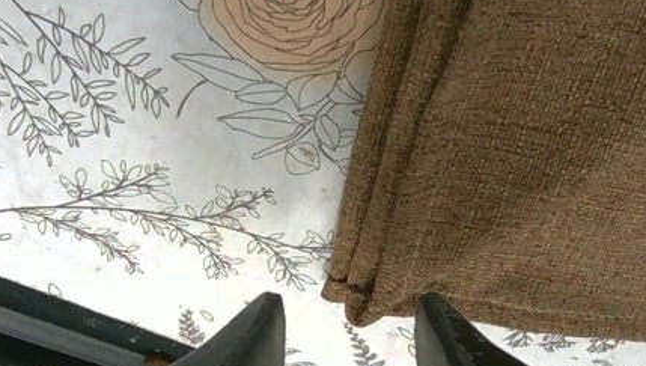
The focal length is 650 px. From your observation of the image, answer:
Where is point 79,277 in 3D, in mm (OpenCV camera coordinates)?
(-67, 26, 182)

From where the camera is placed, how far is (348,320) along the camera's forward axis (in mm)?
182

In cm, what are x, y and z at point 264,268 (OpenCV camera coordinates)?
(-1.6, 2.4, 17.9)

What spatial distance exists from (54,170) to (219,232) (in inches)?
1.67

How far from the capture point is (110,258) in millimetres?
178

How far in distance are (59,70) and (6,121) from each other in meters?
0.020

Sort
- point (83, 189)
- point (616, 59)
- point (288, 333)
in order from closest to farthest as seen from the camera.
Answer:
point (616, 59), point (83, 189), point (288, 333)

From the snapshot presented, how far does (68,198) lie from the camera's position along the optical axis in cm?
16.6

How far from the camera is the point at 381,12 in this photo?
0.136 meters

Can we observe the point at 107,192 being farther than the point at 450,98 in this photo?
Yes

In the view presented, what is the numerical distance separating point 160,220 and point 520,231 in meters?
0.091

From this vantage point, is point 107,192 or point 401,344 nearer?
point 107,192

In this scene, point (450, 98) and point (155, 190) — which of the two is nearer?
point (450, 98)

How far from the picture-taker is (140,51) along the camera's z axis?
0.142 metres

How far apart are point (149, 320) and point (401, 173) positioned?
91 mm

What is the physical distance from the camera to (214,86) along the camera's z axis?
0.147 m

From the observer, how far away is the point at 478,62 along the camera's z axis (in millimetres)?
133

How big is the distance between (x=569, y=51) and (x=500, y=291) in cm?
7.2

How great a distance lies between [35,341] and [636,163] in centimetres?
18.0

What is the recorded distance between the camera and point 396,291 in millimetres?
168

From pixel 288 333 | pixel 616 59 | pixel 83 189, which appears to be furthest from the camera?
pixel 288 333

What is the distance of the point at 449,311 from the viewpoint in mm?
126

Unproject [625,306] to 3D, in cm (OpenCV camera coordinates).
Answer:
(8.6, 3.5, 17.9)
